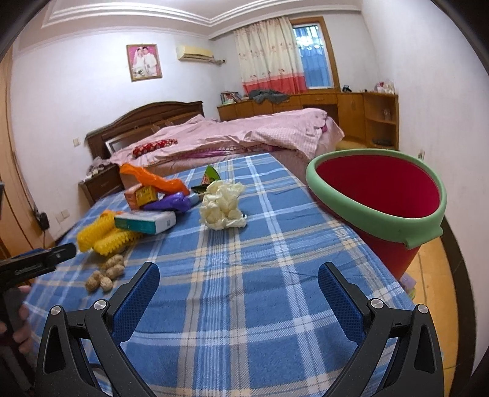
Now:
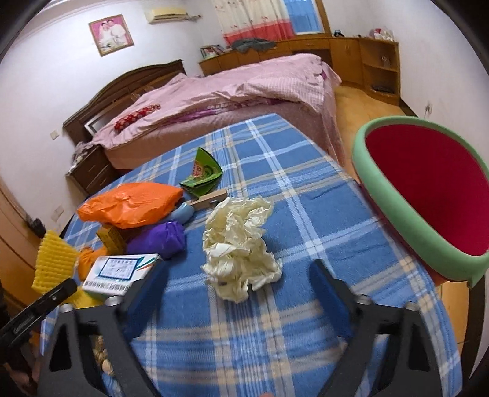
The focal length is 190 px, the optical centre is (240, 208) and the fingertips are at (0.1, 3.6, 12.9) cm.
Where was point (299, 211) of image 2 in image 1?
[264, 200]
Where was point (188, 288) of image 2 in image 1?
[186, 234]
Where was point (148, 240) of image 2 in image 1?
[164, 202]
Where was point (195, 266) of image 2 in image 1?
[193, 224]
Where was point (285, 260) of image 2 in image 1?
[250, 219]
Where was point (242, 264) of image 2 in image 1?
[223, 215]
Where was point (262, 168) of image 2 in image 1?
[248, 181]
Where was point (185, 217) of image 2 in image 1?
[192, 200]
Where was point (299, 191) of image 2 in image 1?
[267, 191]
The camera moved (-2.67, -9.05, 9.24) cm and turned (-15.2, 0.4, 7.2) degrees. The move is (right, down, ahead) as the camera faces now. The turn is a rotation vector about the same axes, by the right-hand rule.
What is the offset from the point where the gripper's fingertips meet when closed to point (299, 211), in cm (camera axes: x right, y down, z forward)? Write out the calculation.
Same point in image 1: (264, 200)
Lens distortion: small
Corrected for the turn = (264, 200) rotated by (15.2, -0.4, -7.2) degrees = (259, 145)
Shift in y = 145 - 211 = -66 px
Pixels from centre = 145 - 208 = -63 px
Depth = (focal length · move down - pixels from centre · move ahead) / shift = (190 · (-9.05) - (-63) · 9.24) / (-66) = (-1719.5 - (-582.12)) / (-66) = -1137.38 / (-66) = 17.2 cm
Right of the camera = (x - centre x) · depth / focal length = (299 - 240) · 17.2 / 190 = 5.3 cm
Down from the camera = (y - centre y) · depth / focal length = (211 - 208) · 17.2 / 190 = 0.3 cm
From the fingertips = (right, down, depth) - fingertips = (5.3, 0.3, 17.2) - (0.1, 3.6, 12.9) = (5.2, -3.3, 4.3) cm
Between the fingers? no
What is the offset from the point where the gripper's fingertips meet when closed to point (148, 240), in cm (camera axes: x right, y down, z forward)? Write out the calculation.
Same point in image 1: (164, 202)
Lens distortion: small
Corrected for the turn = (164, 202) rotated by (15.2, -0.4, -7.2) degrees = (156, 160)
Shift in y = 160 - 240 = -80 px
Pixels from centre = 160 - 208 = -48 px
Depth = (focal length · move down - pixels from centre · move ahead) / shift = (190 · (-9.05) - (-48) · 9.24) / (-80) = (-1719.5 - (-443.52)) / (-80) = -1275.98 / (-80) = 15.9 cm
Right of the camera ≈ -8.5 cm
Down from the camera ≈ 3.0 cm
From the fingertips = (right, down, depth) - fingertips = (-8.5, 3.0, 15.9) - (0.1, 3.6, 12.9) = (-8.6, -0.6, 3.0) cm
Between the fingers? no
